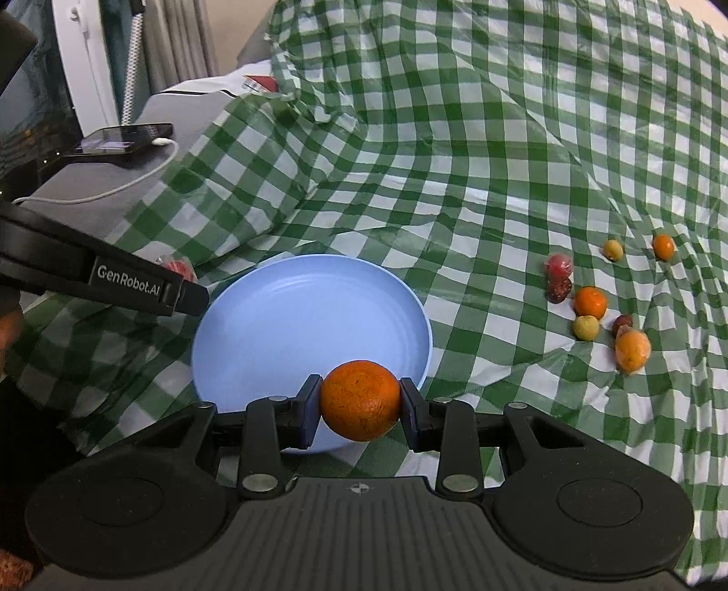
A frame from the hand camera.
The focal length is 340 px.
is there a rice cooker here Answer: nope
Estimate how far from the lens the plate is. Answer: 306 millimeters
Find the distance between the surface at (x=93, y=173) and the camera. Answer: 255 millimeters
